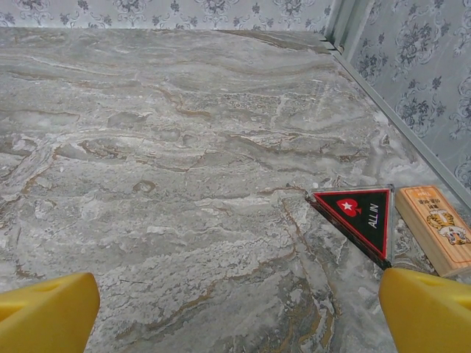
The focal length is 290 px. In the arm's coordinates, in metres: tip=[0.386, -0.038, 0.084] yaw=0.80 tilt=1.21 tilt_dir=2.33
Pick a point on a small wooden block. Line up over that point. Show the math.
Small wooden block: pixel (436, 229)
Where the gripper would land: (228, 342)
Error right in the image ≈ 0.130 m
Error up in the image ≈ 0.061 m
Image right, in the arm's axes = (cos(yaw), sin(yaw)) = (cos(0.80), sin(0.80)) = (0.697, 0.717)
Image up, in the arm's axes = (-sin(yaw), cos(yaw)) = (-0.717, 0.697)
Move = error right × image right + error up × image up = 0.130 × (0.697, 0.717) + 0.061 × (-0.717, 0.697) = (0.047, 0.136) m
New position = tip + move = (0.386, -0.038) + (0.047, 0.136) = (0.433, 0.098) m
Length of the move = √(0.047² + 0.136²) = 0.144 m
Lined up already (within 0.02 m)? 0.144 ≥ 0.02, so no
